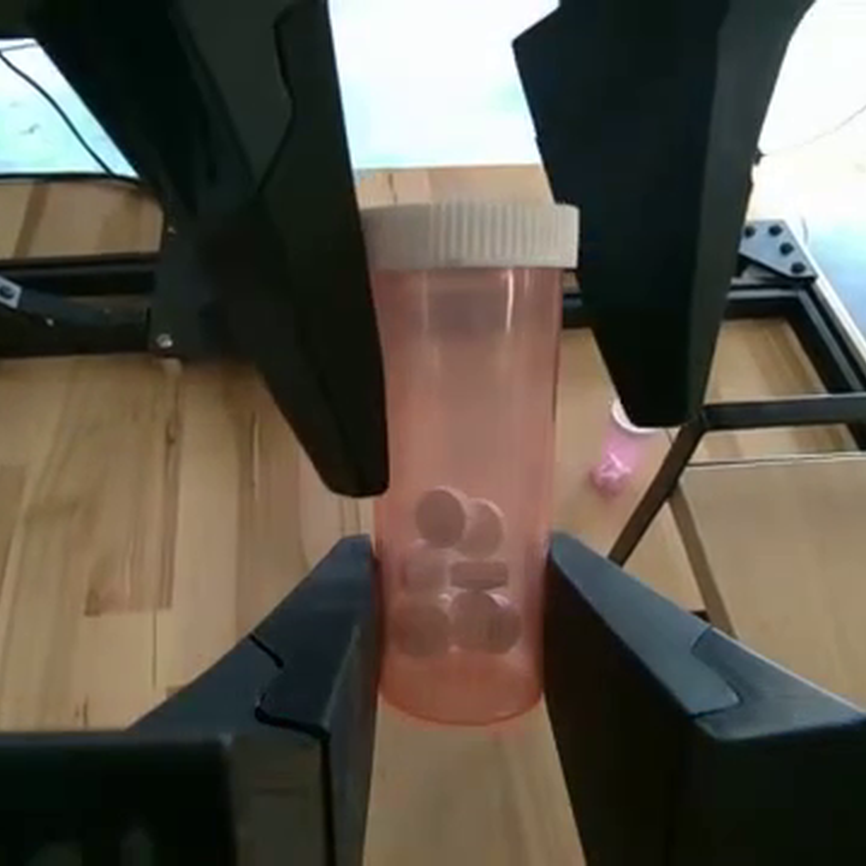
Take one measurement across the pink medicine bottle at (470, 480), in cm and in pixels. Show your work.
Real span ≈ 6.1 cm
Edges: (470, 203), (470, 722)
Span in pixels = 722 − 203 = 519 px
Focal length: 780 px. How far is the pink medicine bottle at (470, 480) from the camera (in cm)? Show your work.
Distance = focal length × real span ÷ span in pixels = 780 × 6.1 ÷ 519 = 9.2 cm
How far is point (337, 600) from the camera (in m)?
0.082
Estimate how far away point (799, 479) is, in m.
0.278
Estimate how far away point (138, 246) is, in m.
0.559
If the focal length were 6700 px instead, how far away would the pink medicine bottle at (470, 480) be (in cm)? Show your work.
Distance = focal length × real span ÷ span in pixels = 6700 × 6.1 ÷ 519 = 78.7 cm
